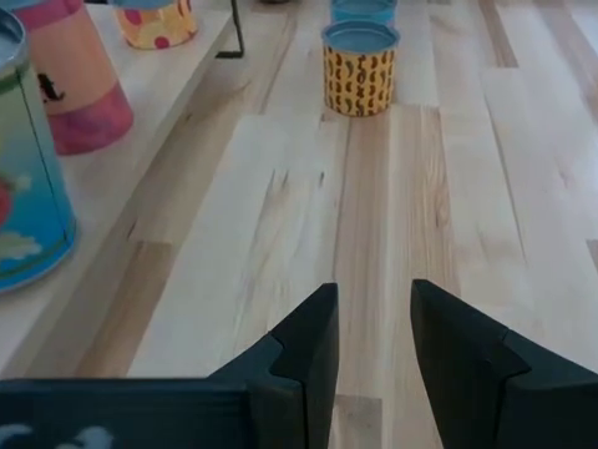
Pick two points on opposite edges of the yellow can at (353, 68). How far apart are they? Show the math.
True size ≈ 5.6 cm
Endpoints: (324, 68), (393, 68)
Size in the image = 393 - 324 = 69 px
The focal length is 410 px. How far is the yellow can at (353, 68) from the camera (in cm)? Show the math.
Distance = focal length · true size / size in the image = 410 · 5.6 / 69 = 33.3 cm
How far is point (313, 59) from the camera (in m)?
0.419
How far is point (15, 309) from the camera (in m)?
0.178
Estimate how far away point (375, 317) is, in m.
0.228
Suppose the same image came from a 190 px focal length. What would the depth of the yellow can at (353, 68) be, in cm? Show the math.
Distance = focal length · true size / size in the image = 190 · 5.6 / 69 = 15.4 cm
